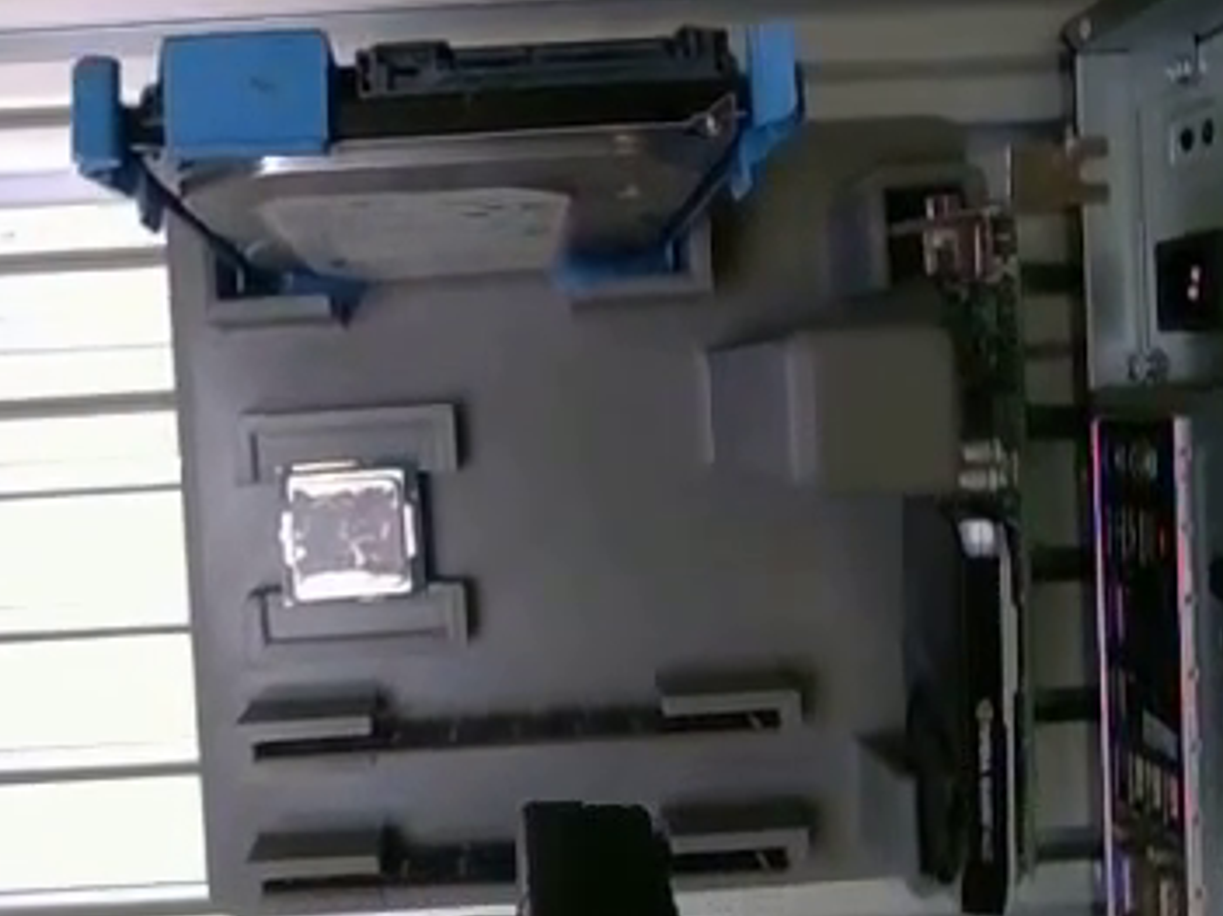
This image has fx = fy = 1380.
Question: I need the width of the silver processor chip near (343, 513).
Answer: 3.6 centimeters

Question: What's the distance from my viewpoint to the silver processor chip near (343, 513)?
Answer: 35.7 centimeters

